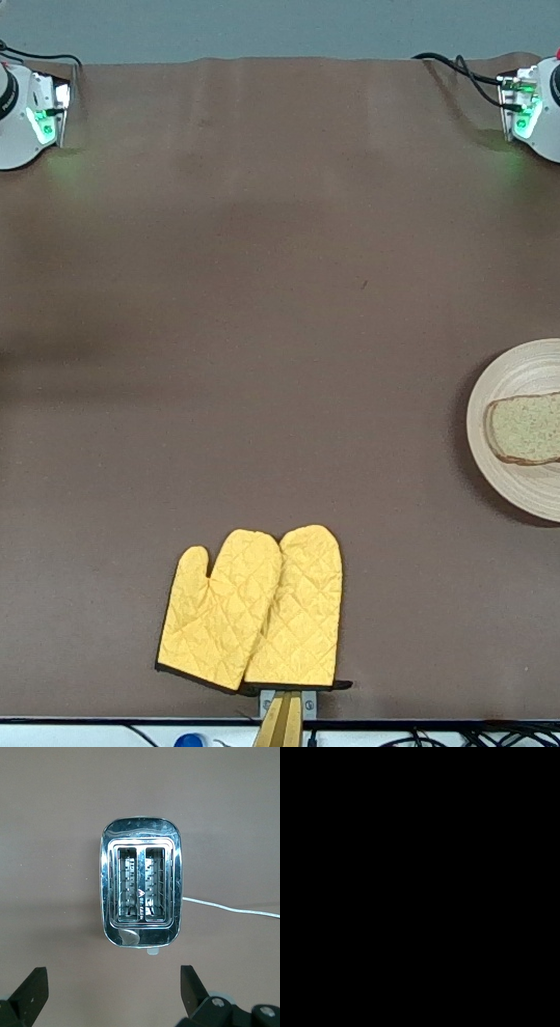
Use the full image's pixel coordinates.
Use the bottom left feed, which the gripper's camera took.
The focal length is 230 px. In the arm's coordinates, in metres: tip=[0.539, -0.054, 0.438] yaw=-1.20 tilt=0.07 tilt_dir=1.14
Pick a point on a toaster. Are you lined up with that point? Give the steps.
Toaster: pixel (140, 887)
Going straight down, the gripper lands at: (129, 908)
Gap right in the image ≈ 0.024 m
Gap up in the image ≈ 0.042 m
Image right, in the arm's axes = (cos(yaw), sin(yaw)) = (cos(-1.20), sin(-1.20)) = (0.362, -0.932)
Image up, in the arm's axes = (-sin(yaw), cos(yaw)) = (0.932, 0.362)
Move = gap right × image right + gap up × image up = 0.024 × (0.362, -0.932) + 0.042 × (0.932, 0.362) = (0.048, -0.007) m
Target = tip + move = (0.539, -0.054) + (0.048, -0.007) = (0.587, -0.061) m
Length of the move = √(0.048² + (-0.007)²) = 0.049 m
Lined up (within 0.02 m)? 0.049 ≥ 0.02, so no
